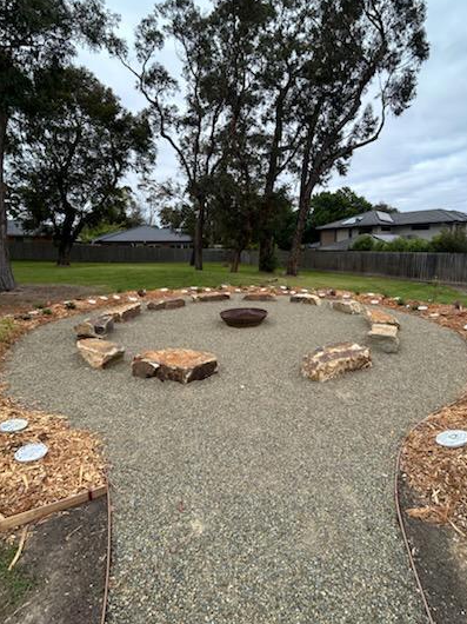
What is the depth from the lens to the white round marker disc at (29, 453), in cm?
230.7
